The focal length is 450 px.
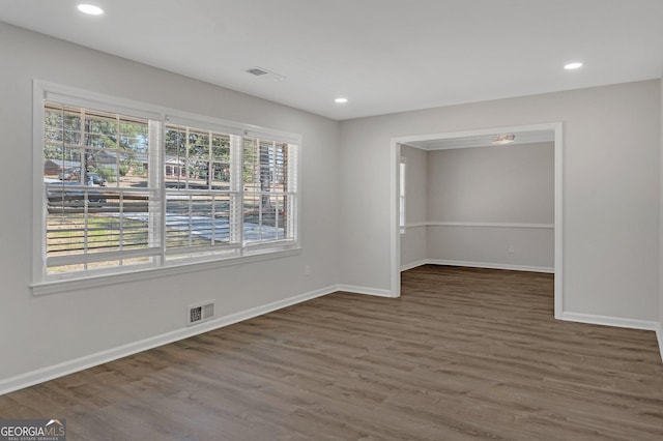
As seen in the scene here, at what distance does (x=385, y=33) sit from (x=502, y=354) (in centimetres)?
280

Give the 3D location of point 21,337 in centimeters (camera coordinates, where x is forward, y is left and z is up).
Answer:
(314, 218, -83)

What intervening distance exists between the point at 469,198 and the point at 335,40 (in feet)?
21.5

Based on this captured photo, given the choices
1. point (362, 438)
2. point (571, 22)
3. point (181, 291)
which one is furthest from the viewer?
point (181, 291)

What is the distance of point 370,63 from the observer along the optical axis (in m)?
3.96

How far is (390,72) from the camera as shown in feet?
13.9

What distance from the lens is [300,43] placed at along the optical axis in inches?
137

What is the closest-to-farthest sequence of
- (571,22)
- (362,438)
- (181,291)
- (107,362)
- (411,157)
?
(362,438), (571,22), (107,362), (181,291), (411,157)

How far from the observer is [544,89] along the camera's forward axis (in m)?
4.84

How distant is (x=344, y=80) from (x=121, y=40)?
2.03 m

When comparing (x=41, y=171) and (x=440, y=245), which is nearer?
(x=41, y=171)

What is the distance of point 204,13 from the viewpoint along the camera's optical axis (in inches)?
115

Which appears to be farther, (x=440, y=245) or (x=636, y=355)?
(x=440, y=245)

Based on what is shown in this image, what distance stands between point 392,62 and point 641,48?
197cm

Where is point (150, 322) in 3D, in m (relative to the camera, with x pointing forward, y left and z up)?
(4.01, 1.62, -0.92)

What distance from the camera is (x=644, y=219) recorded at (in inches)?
177

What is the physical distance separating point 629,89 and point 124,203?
16.4ft

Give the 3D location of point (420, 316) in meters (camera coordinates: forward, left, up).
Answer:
(5.17, -1.03, -1.11)

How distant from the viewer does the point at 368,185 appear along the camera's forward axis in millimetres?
6293

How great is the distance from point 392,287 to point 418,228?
11.3 feet

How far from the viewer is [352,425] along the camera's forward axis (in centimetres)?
259

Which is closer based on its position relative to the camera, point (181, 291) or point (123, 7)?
point (123, 7)

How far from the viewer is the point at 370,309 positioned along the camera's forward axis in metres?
5.49
